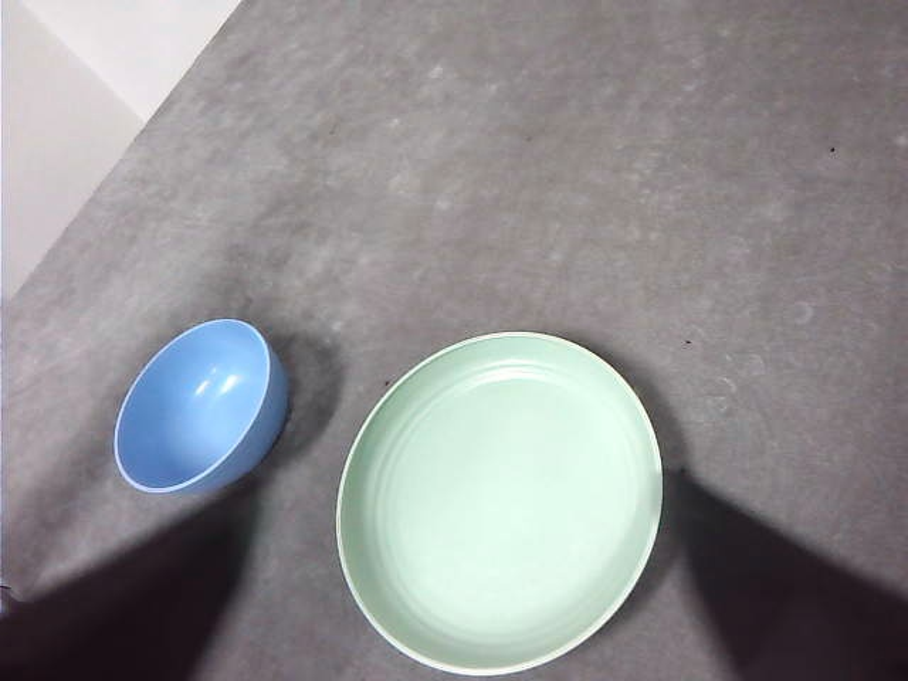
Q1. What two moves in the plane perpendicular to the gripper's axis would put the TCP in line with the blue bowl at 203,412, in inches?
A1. Go 8.2 in left and 6.5 in down.

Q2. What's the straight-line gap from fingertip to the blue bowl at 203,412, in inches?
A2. It's 17.3 in.

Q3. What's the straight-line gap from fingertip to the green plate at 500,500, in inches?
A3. It's 10.7 in.

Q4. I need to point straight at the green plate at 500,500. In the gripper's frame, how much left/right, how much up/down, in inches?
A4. It's 0.8 in right and 6.2 in down.

